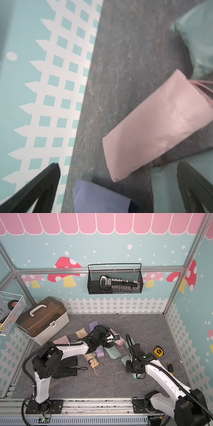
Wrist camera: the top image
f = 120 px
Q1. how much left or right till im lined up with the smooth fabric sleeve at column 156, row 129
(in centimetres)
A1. 4.7 cm right

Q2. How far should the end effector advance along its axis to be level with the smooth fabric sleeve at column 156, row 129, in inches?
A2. 2.0 in

